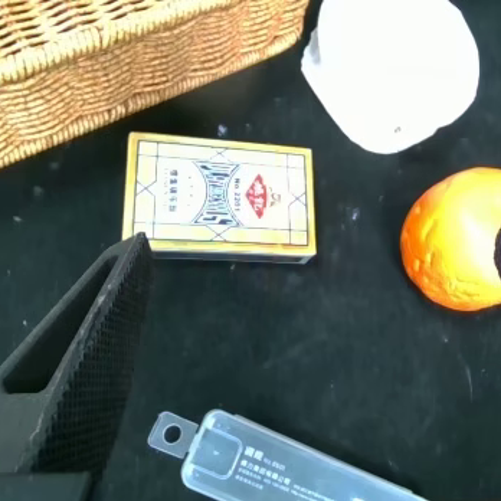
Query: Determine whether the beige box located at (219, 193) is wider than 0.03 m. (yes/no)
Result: Yes.
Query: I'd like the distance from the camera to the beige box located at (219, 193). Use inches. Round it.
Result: 9 in.
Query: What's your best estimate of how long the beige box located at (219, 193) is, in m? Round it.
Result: 0.09 m.
